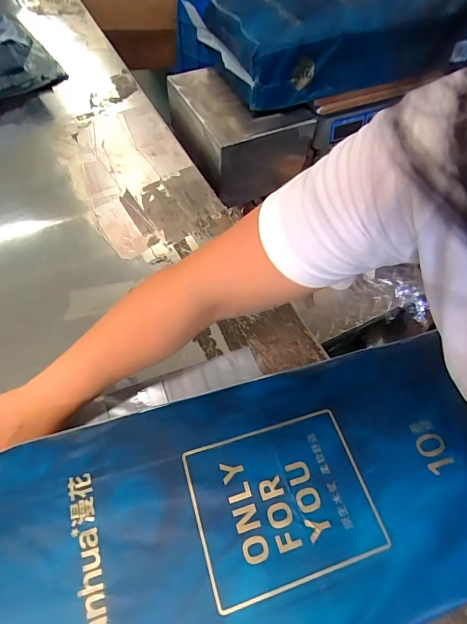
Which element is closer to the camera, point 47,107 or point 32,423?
point 32,423

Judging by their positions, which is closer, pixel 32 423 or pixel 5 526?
pixel 5 526

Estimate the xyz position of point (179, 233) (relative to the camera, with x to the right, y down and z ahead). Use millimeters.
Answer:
(-89, -129, 631)

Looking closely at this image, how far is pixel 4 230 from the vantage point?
1617 mm

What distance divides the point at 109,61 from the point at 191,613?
1.052 m

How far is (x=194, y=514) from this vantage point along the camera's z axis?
326 mm

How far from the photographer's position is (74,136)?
2.416 ft

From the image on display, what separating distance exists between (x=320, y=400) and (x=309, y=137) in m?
0.567

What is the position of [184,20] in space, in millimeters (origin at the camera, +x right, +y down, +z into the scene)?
(-270, -1609, 2124)

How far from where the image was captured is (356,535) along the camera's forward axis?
1.065ft

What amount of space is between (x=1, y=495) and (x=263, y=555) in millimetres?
224

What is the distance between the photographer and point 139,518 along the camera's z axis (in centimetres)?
32.2

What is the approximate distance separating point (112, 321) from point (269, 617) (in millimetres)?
271

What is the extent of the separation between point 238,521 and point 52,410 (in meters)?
0.209

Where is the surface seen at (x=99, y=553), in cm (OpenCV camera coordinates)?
(-10.7, 19.2, 30.6)

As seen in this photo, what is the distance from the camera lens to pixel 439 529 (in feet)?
1.084

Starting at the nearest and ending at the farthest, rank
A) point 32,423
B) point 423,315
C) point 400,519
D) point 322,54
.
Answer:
point 400,519, point 32,423, point 322,54, point 423,315

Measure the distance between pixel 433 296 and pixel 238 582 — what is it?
0.268 m

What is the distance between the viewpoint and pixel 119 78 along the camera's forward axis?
845mm

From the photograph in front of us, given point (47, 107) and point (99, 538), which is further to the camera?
point (47, 107)

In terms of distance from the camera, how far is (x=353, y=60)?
684 mm

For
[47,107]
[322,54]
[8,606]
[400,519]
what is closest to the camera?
[8,606]

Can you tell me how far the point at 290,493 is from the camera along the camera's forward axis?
0.339 metres
